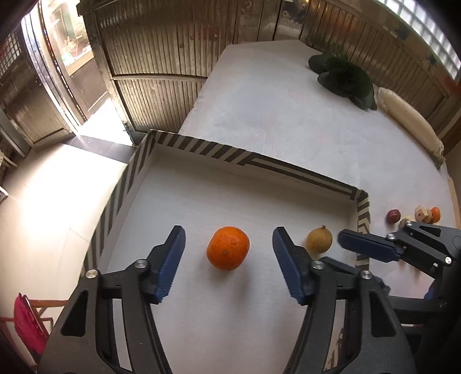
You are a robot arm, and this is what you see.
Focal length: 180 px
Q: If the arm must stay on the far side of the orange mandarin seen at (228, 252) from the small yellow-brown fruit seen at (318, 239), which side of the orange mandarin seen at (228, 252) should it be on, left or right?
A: Left
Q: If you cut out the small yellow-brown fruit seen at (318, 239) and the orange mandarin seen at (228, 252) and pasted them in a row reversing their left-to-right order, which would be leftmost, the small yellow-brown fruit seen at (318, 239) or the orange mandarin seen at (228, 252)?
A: The small yellow-brown fruit
